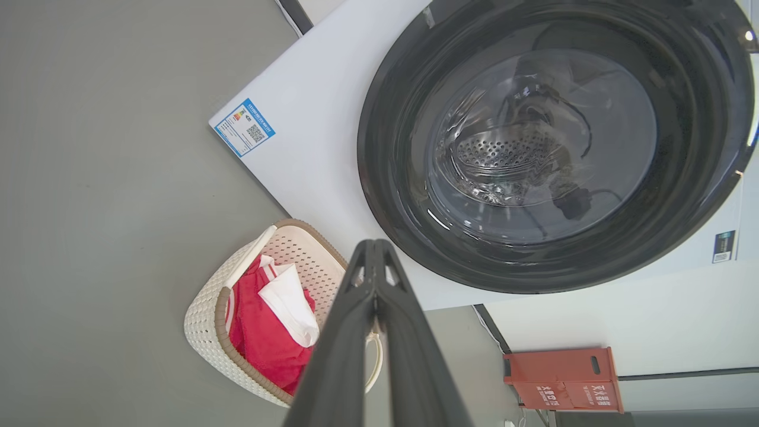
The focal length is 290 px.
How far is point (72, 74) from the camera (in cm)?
39.3
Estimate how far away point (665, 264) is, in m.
0.45
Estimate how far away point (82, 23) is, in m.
0.42
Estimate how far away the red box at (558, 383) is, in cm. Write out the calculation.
Physical span ≈ 41.8 cm
Edge pixels: (514, 386), (617, 380)
Span in the image = sqrt((617 - 514)^2 + (386 - 380)^2) = 103 px
Depth = focal length * physical span / span in the image = 290 * 41.8 / 103 = 117.7 cm
